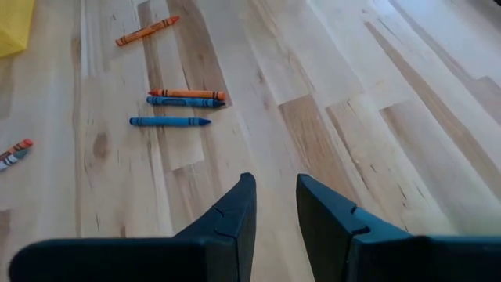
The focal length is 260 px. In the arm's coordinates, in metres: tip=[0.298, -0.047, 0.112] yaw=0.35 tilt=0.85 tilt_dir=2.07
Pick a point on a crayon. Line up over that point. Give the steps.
Crayon: at (145, 31)
Where the gripper would land: (290, 228)
Gap right in the picture ≈ -0.181 m
Gap up in the picture ≈ 0.254 m
Picture right, in the arm's axes = (cos(yaw), sin(yaw)) = (cos(0.35), sin(0.35)) = (0.939, 0.343)
Picture up, in the arm's axes = (-sin(yaw), cos(yaw)) = (-0.343, 0.939)
Move = gap right × picture right + gap up × picture up = -0.181 × (0.939, 0.343) + 0.254 × (-0.343, 0.939) = (-0.257, 0.176) m
Target = tip + move = (0.298, -0.047) + (-0.257, 0.176) = (0.041, 0.129) m
Length of the move = √((-0.257)² + 0.176²) = 0.311 m
Already lined up (within 0.02 m)? 0.311 ≥ 0.02, so no
